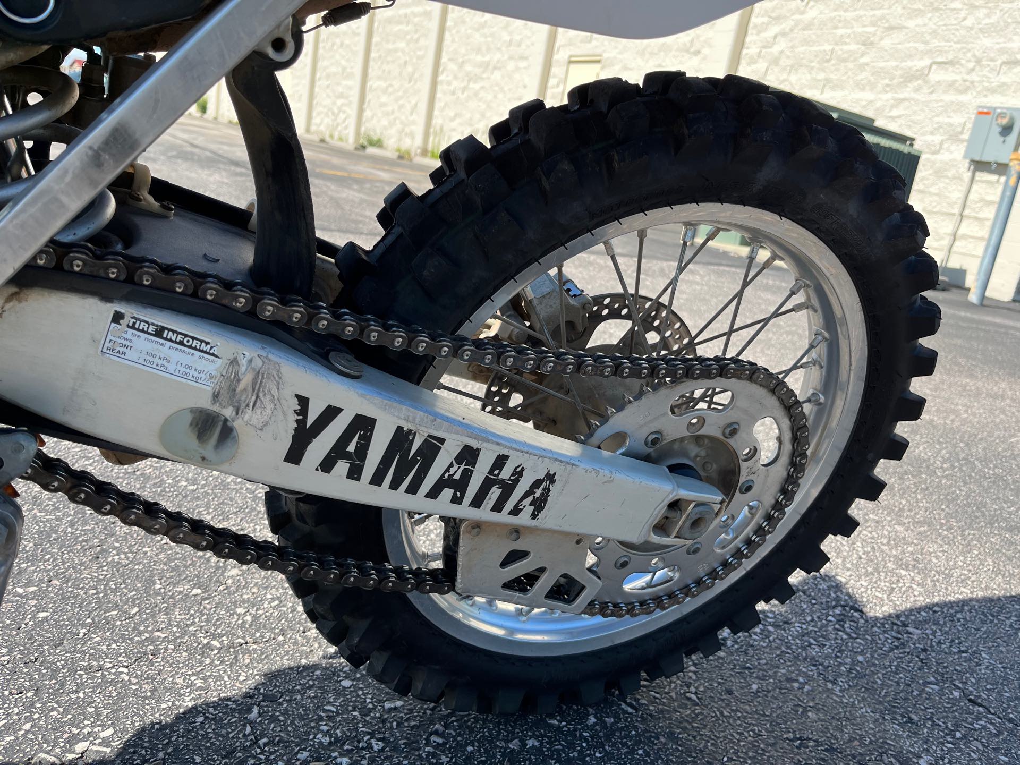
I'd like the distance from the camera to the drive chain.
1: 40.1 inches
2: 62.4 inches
1
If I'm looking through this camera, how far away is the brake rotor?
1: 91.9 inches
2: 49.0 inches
2
